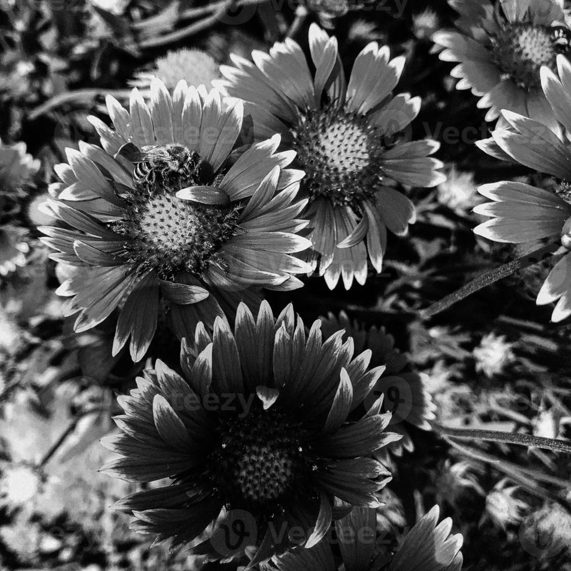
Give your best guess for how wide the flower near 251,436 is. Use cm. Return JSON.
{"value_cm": 6.1}
